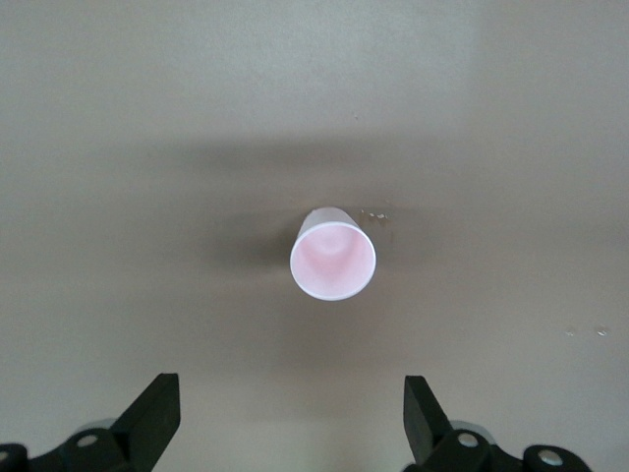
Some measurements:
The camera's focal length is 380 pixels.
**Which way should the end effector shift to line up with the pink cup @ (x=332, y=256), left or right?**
right

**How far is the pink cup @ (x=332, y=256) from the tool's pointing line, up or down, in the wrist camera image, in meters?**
up: 0.023

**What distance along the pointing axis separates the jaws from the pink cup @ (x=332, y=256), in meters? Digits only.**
0.251

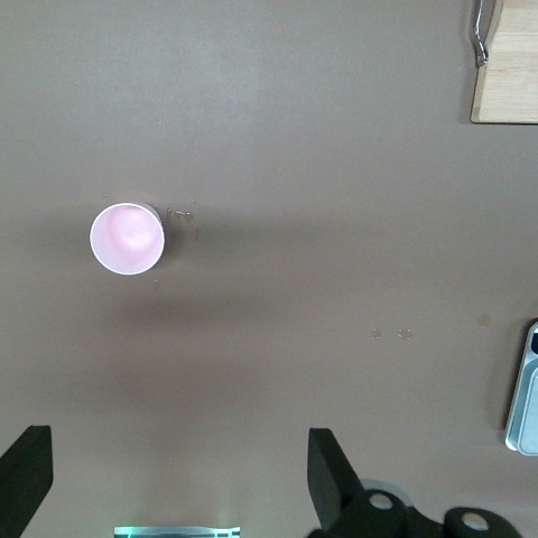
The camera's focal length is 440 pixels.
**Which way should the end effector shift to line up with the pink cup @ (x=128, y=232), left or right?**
left

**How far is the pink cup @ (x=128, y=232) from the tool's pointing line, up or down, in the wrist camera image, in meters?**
up: 0.080

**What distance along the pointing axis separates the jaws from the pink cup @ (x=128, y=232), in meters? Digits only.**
0.366

